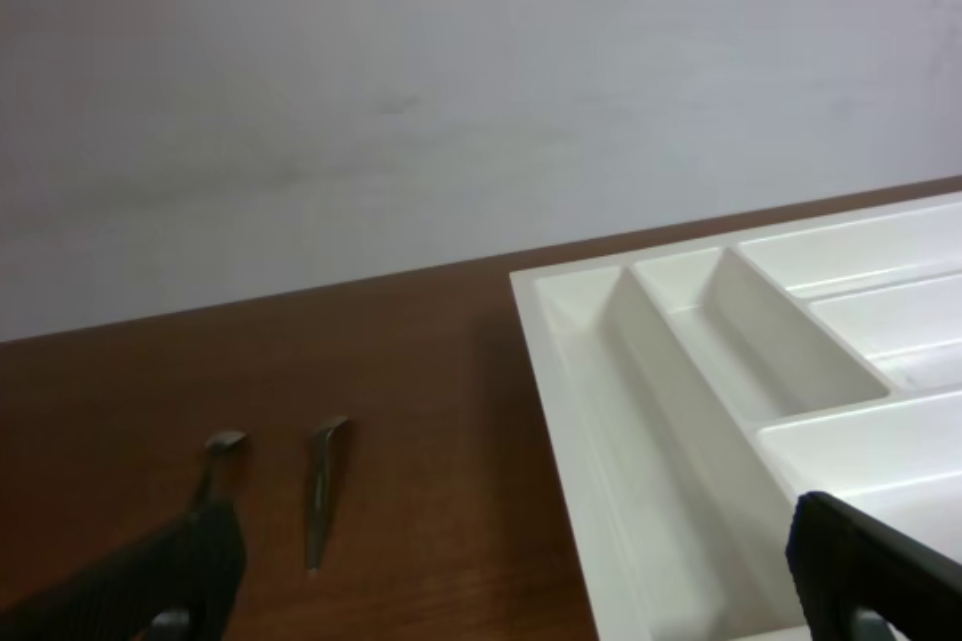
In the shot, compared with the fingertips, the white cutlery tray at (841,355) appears higher.
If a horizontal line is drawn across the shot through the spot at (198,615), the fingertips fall above it.
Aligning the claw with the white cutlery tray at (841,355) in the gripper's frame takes 17.8 cm to the right and 8.4 cm down.
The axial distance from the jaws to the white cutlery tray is 20.7 cm.
